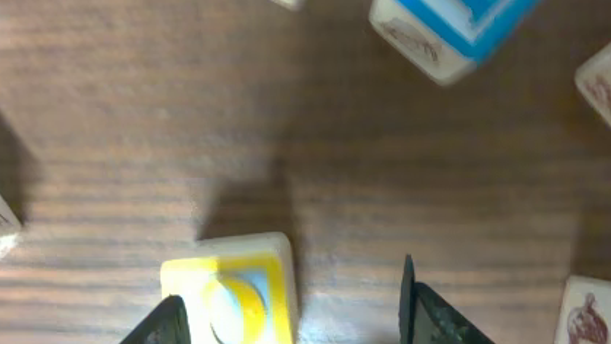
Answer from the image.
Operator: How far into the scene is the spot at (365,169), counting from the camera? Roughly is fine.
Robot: About 14 centimeters.
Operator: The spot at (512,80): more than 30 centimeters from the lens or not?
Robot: No.
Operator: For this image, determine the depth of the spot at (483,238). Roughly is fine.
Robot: About 14 centimeters.
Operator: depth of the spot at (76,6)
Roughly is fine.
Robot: About 14 centimeters.
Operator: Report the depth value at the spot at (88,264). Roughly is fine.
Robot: About 15 centimeters.
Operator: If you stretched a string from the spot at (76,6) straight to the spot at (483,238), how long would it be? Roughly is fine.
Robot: About 14 centimeters.
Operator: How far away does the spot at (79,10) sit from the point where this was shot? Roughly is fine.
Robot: About 14 centimeters.
